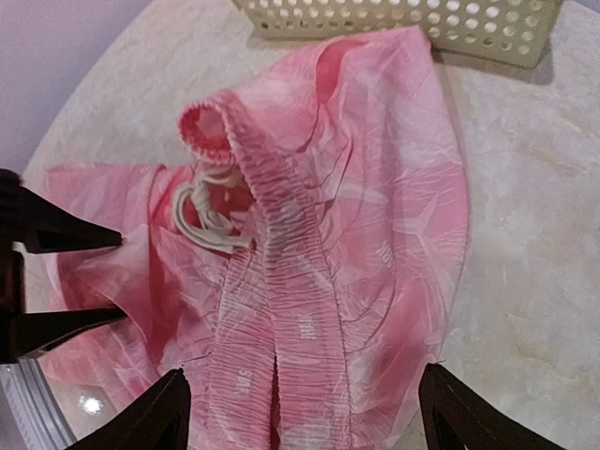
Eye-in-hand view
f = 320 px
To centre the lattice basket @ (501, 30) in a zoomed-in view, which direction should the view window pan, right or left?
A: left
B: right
B
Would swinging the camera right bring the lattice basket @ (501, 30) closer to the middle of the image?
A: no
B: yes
B
